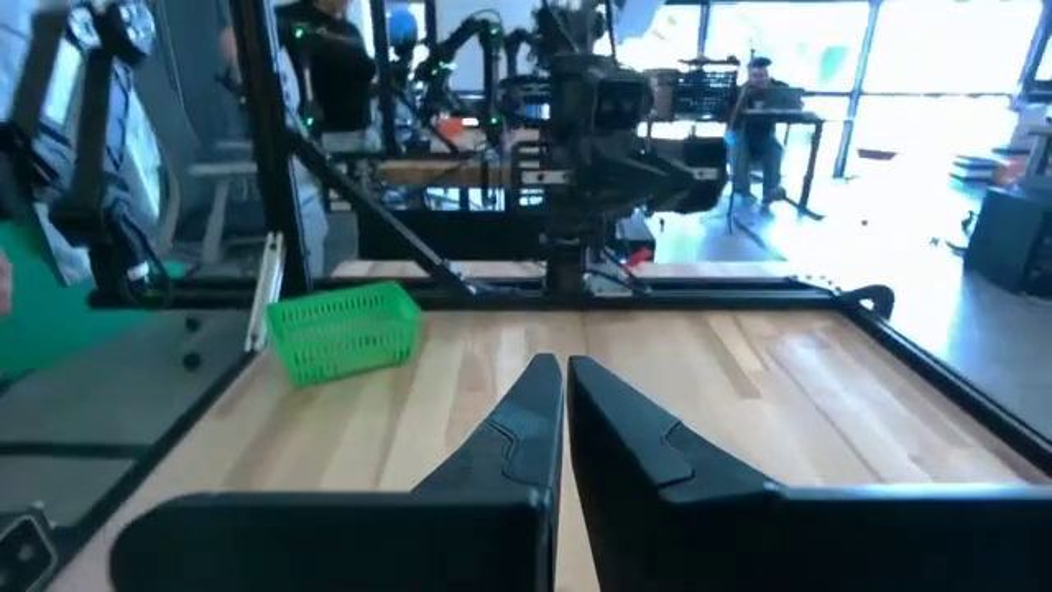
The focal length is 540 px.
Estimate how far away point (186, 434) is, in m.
0.471
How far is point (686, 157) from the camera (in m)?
0.435
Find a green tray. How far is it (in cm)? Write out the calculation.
Pixel: (346, 331)
Endpoints: (276, 347), (420, 315)
Apparent size = √((420 − 276)² + (347 − 315)²) = 148 px
Actual size ≈ 14.6 cm
Distance from the camera = focal length × actual size / apparent size = 540 × 14.6 / 148 = 53.3 cm
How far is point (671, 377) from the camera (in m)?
0.561
